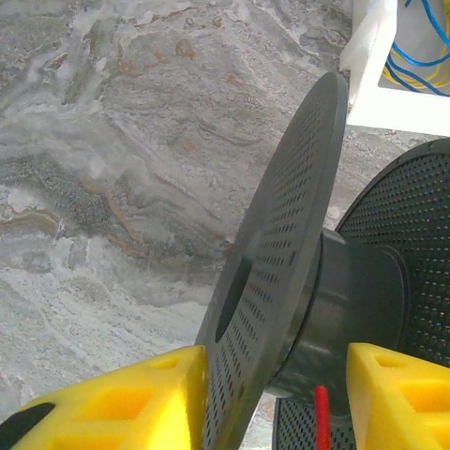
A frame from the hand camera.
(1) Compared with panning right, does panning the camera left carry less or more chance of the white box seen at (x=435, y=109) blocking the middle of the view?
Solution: less
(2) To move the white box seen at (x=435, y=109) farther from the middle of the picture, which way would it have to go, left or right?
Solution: right
